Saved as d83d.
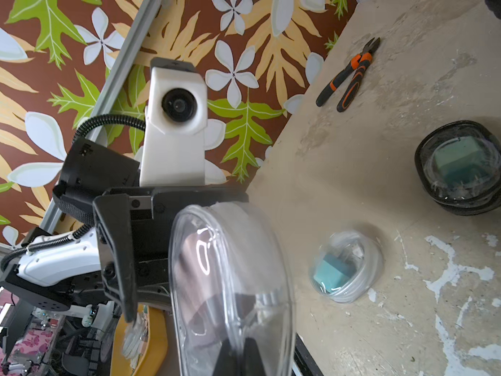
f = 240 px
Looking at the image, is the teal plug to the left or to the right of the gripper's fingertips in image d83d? right
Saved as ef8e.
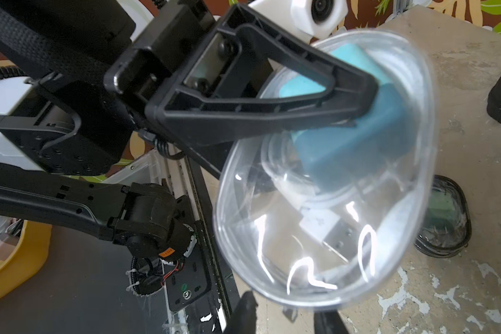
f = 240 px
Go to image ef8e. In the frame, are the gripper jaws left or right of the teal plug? left
